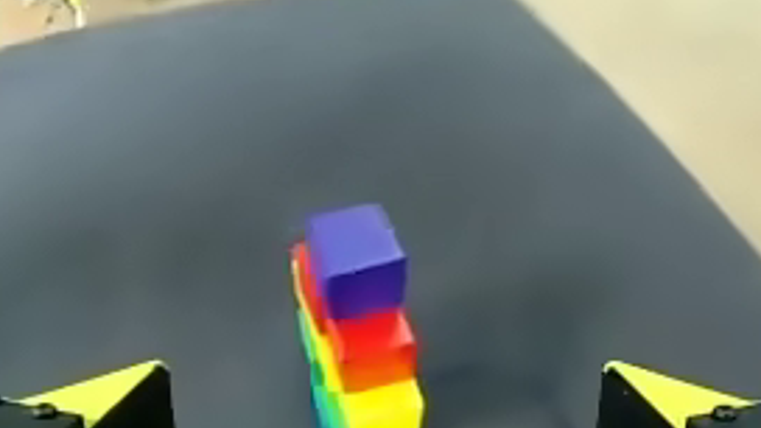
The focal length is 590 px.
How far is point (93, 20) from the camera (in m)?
2.24
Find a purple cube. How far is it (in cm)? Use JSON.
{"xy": [353, 253], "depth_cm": 20.7}
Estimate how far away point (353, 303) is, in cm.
21.3
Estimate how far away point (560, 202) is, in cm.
44.1
